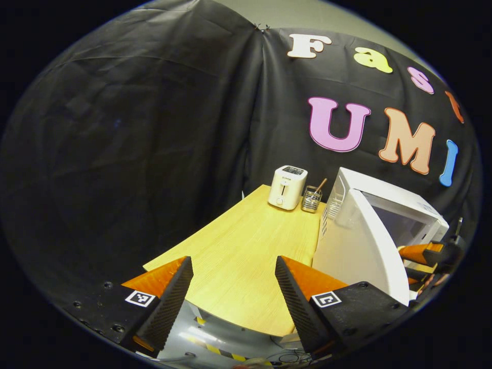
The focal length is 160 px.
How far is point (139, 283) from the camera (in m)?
0.078
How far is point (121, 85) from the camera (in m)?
0.274
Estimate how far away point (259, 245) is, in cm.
41.2
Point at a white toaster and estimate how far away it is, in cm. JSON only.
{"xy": [288, 187], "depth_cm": 59.0}
